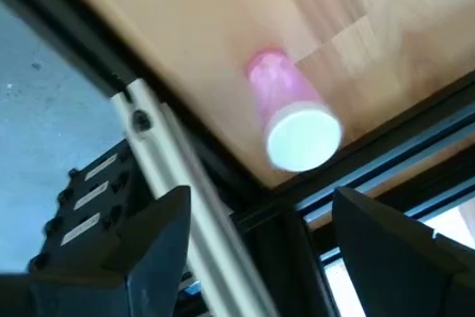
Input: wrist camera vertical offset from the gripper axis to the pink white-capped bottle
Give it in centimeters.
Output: It's 2.4 cm up.
